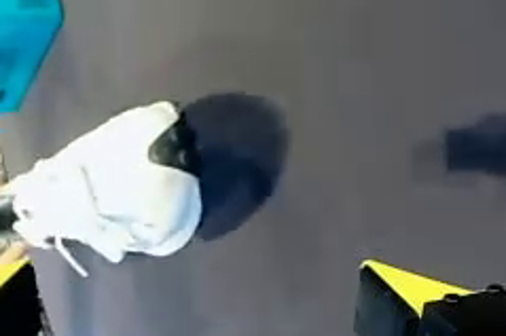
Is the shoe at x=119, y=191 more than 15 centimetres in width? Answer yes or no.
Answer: No.
